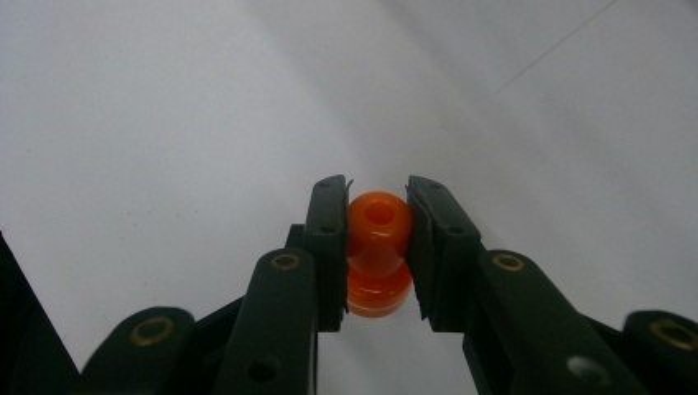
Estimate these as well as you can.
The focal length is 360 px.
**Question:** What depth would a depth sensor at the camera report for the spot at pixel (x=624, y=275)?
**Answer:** 14.1 cm

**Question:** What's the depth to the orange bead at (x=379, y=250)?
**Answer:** 9.4 cm

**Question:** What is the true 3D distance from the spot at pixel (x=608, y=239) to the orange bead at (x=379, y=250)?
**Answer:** 10.9 cm

